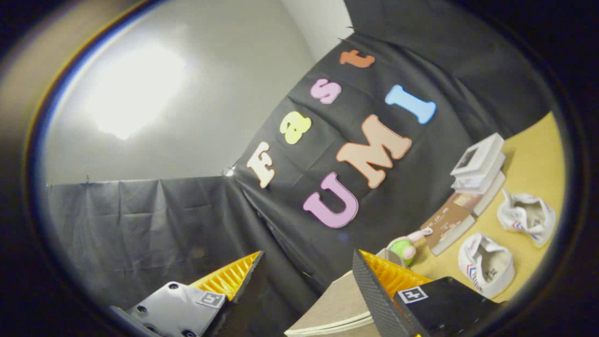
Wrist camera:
Relative to the camera, the point at x=418, y=198 sits at a depth of 79.5 centimeters.
The estimated distance from the point at x=321, y=86 to the point at x=410, y=266 is 131.7 centimeters.
In this image, the depth of the point at x=296, y=122 is roughly 122.6 centimeters.
The point at x=230, y=151 lies at roughly 156.9 centimeters from the camera.
Ranking the point at x=196, y=190 and the point at x=390, y=195 by depth, the farther comes out as the point at x=196, y=190.
Measured from the camera, the point at x=321, y=86 is 116.4 centimeters away.
The depth of the point at x=410, y=266 is 42.1 centimeters.
The distance of the point at x=230, y=151 from the point at x=390, y=195 is about 138.6 centimeters.
